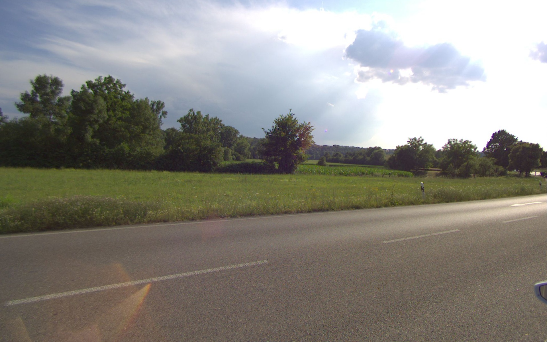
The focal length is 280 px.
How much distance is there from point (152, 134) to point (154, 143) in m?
2.60

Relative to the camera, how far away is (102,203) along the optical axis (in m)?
7.31

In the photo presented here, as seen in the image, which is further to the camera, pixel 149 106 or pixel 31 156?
pixel 149 106

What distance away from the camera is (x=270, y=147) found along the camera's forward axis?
41444 millimetres

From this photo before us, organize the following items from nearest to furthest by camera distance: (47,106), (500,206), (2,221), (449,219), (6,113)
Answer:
(2,221) < (449,219) < (500,206) < (6,113) < (47,106)

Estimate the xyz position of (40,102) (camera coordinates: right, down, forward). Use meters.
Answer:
(-30.78, -8.91, 36.80)

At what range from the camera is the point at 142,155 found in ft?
120

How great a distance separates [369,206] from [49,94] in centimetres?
4317

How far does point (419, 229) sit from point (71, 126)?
131 ft

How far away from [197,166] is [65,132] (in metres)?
16.2

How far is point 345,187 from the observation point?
1856 cm

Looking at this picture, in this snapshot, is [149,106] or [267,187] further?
[149,106]

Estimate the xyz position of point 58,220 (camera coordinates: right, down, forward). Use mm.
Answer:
(-5078, 1055, 6562)

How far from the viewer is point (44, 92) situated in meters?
36.9

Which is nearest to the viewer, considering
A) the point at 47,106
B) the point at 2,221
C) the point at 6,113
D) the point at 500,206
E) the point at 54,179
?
the point at 2,221

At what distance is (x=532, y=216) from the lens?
9911 millimetres

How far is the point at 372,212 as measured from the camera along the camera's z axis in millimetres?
9796

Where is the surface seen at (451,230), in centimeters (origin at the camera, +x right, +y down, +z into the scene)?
(456, 143, 727)

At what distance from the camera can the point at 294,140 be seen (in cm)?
4164

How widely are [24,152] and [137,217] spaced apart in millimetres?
35423

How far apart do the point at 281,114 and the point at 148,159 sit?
1991cm

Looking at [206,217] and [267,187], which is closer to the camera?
[206,217]

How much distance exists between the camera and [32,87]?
119 ft
